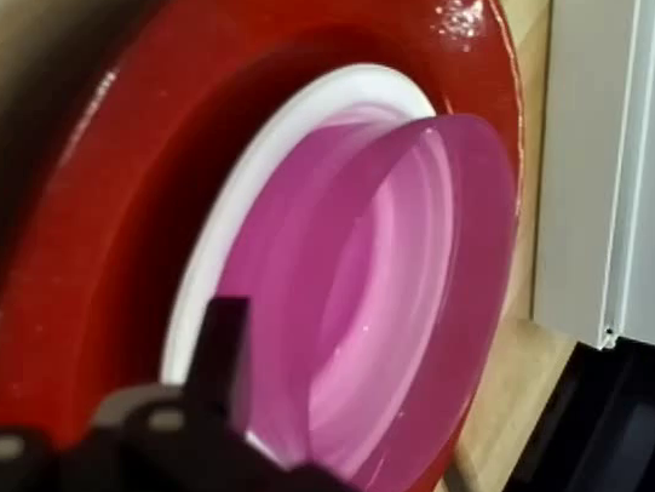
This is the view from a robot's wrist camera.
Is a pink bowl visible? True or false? true
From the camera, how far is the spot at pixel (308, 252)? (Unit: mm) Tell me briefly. Depth: 226 mm.
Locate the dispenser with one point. No dispenser in view, so I can't say.
